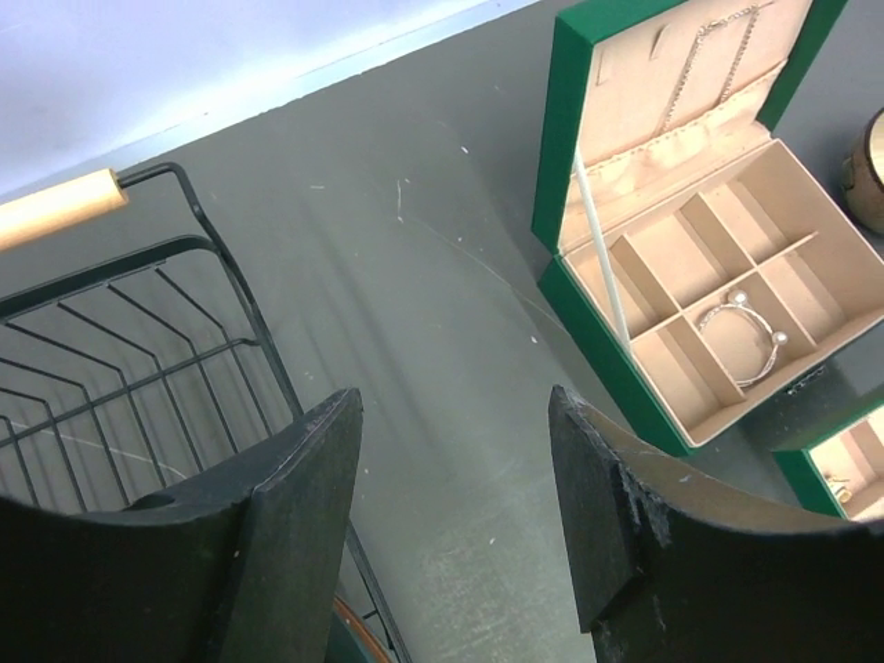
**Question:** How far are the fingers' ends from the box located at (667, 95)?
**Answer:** 12 inches

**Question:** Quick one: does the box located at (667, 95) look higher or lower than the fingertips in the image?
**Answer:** higher

